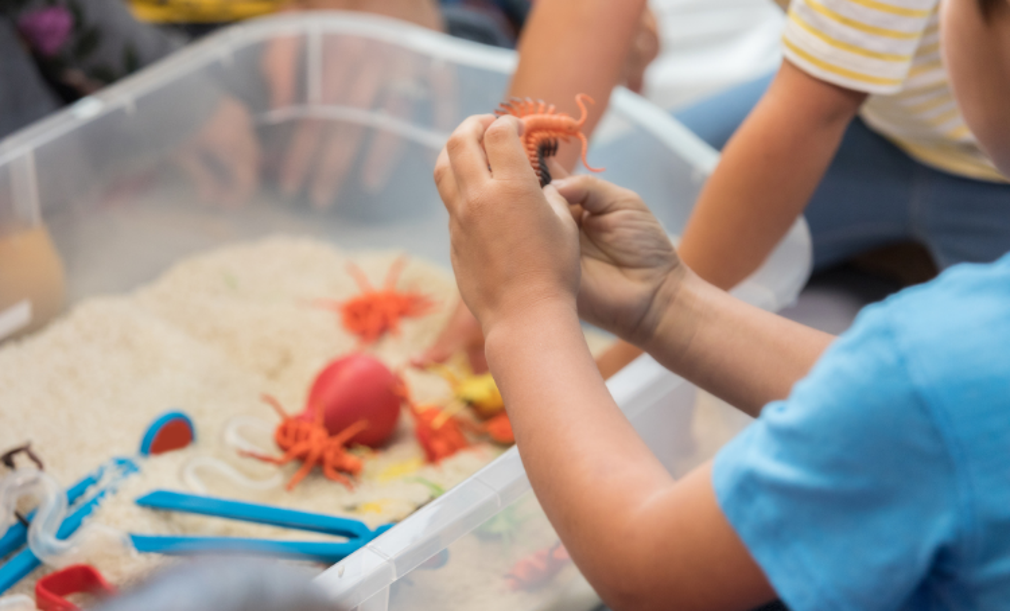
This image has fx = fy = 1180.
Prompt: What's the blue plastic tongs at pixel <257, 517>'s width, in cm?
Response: 2.8 cm

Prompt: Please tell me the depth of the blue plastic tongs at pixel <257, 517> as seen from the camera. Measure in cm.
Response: 65.1 cm

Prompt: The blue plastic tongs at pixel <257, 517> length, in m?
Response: 0.135 m

